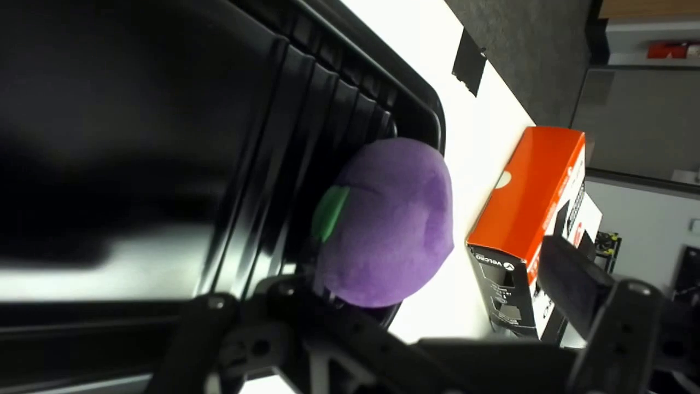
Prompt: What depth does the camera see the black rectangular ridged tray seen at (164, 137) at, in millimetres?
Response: It's roughly 140 millimetres from the lens.

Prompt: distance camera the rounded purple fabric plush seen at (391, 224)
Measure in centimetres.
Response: It's 17.2 centimetres away.

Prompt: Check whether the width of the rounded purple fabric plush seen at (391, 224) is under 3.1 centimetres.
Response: No

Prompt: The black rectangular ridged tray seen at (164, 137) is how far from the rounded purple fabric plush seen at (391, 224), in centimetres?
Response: 9.4 centimetres or so.

